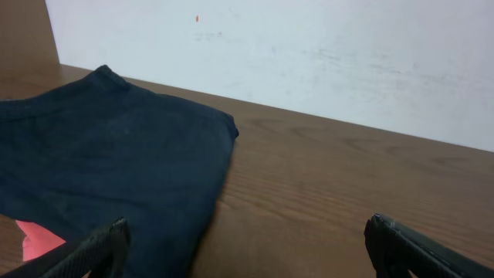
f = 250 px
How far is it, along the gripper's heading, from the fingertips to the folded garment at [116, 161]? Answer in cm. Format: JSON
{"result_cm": 15.0}
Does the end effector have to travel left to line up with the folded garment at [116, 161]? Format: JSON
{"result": true}
